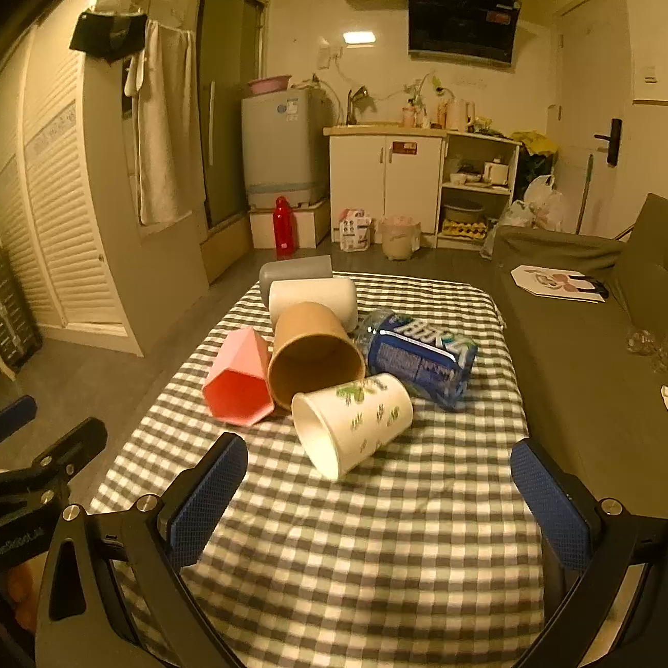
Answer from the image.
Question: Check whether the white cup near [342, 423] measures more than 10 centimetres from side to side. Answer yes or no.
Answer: No.

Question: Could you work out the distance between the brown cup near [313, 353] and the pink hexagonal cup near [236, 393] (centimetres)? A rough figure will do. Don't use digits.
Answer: Nine centimetres.

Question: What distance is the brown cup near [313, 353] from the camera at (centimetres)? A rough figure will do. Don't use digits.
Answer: Thirty-two centimetres.

